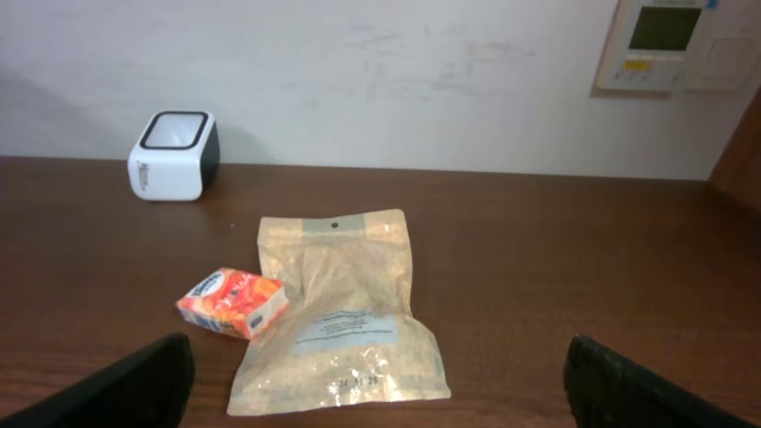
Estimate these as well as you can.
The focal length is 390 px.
Prompt: Should the camera swing left or right to bring the packet at 236,301 toward the centre of the view?
Response: left

Prompt: An arrow in the image starts at the white barcode scanner at 173,162 and ends at the beige pouch at 345,352. Ignoring vertical movement, which way does it point, right or left?
Response: right

Prompt: To put a marker next to the white barcode scanner at 173,162 on the side nearest the beige pouch at 345,352, should it go on the right or left of the white barcode scanner at 173,162 in the photo?
Response: right

Prompt: In OpenGL-style texture coordinates with v = 0 at the bottom of the image, which has the greater v, the white barcode scanner at 173,162 or the packet at 236,301?
Response: the white barcode scanner

Prompt: Looking from the bottom of the picture upward, is the white barcode scanner at 173,162 seen earlier than the beige pouch at 345,352?
Response: no

